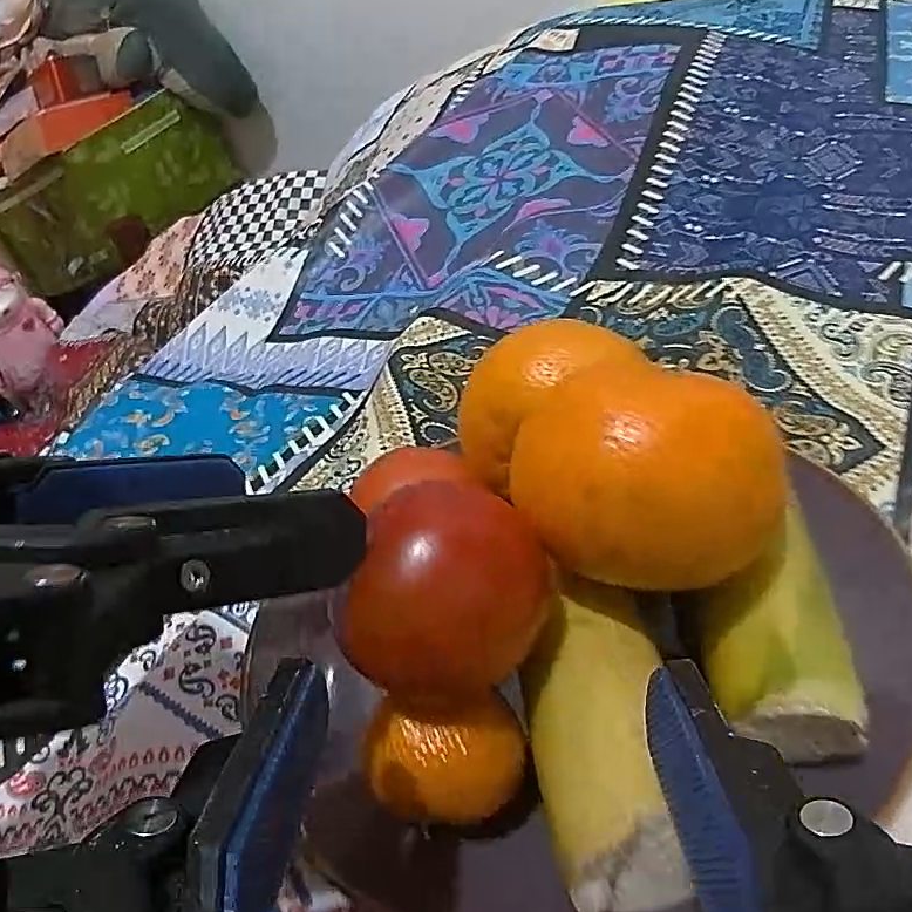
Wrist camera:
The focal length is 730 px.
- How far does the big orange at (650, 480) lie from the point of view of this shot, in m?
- The big orange at (650, 480) lies at roughly 0.142 metres from the camera.
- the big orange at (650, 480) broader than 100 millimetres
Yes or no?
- No.
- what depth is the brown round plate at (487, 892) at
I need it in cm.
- In camera coordinates, the brown round plate at (487, 892) has a depth of 14.4 centimetres.
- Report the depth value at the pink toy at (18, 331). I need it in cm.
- From the viewpoint of this photo, the pink toy at (18, 331) is 80.8 centimetres away.
